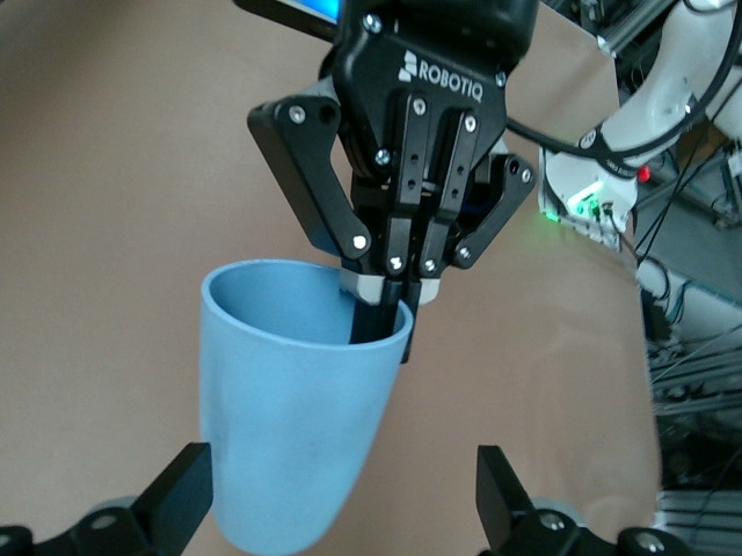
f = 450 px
Approach-axis distance from fingertips to the light-blue cup, please. Give it in inches.
Answer: 0.5 inches
lateral delta fingertips to the light-blue cup
A. right by 0.8 inches
B. left by 0.8 inches
Answer: B
